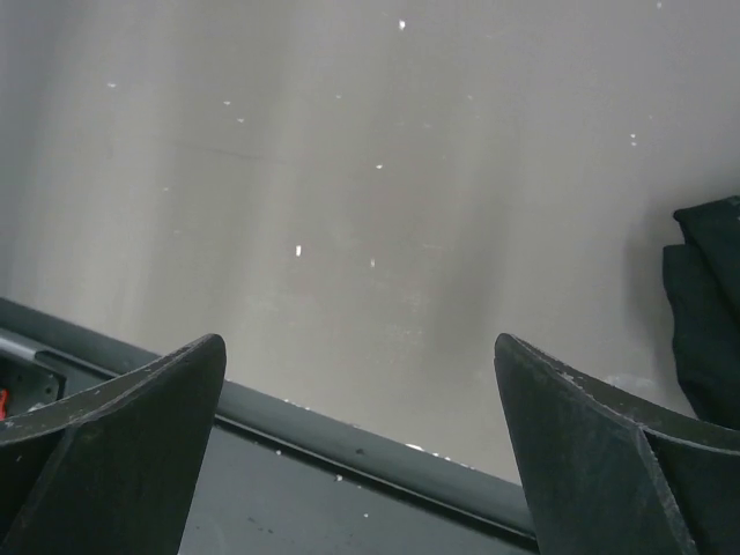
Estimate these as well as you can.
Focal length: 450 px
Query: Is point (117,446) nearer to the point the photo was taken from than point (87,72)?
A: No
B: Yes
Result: B
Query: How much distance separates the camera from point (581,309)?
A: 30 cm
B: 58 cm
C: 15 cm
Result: A
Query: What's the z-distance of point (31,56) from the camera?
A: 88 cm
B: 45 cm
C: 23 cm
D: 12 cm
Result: B
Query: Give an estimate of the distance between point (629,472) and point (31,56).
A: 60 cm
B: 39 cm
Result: A
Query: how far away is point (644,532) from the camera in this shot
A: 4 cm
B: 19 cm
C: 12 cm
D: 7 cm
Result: D
